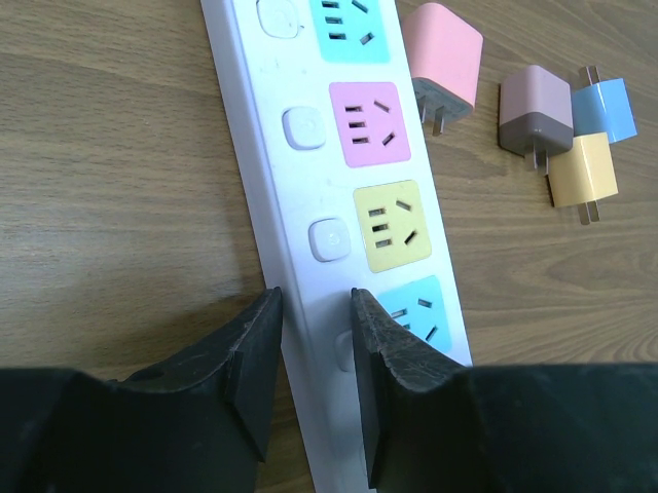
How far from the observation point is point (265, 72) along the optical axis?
0.465 ft

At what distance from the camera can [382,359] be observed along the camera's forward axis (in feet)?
0.27

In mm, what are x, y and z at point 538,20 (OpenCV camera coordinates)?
(147, -165, 283)

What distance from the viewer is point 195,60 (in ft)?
0.52

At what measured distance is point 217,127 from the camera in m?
0.16

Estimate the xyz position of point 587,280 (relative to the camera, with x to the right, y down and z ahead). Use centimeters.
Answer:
(18.3, 2.0, 28.5)

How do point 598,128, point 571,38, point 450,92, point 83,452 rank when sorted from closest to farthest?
point 83,452
point 450,92
point 598,128
point 571,38

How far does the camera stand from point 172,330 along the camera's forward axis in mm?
146

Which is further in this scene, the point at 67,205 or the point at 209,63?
the point at 209,63

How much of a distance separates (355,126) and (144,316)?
0.11m

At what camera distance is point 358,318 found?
11.2cm

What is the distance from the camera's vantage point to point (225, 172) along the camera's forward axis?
0.530ft

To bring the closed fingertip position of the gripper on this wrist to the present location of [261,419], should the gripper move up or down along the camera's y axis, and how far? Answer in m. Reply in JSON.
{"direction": "down", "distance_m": 0.028}

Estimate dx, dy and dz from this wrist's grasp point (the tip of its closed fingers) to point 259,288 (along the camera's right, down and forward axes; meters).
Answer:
(-0.024, -0.002, 0.015)

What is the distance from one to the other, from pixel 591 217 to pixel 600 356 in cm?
10.1

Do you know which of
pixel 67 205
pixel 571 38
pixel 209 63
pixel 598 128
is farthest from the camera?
pixel 571 38

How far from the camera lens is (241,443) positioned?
8.5 cm

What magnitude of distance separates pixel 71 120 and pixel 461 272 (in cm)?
19.1

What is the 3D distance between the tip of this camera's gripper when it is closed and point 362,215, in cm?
3.6

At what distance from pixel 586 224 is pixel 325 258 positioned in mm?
210

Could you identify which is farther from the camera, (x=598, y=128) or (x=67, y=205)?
(x=598, y=128)

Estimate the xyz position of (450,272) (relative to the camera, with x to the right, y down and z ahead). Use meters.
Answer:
(0.052, 0.009, 0.176)

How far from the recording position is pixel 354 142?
158 millimetres

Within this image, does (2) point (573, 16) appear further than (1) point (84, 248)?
Yes

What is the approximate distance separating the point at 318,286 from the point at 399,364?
0.07 m

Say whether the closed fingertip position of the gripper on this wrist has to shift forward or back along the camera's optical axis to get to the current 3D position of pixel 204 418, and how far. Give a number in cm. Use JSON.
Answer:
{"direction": "back", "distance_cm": 8.9}

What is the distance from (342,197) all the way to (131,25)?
0.334 ft
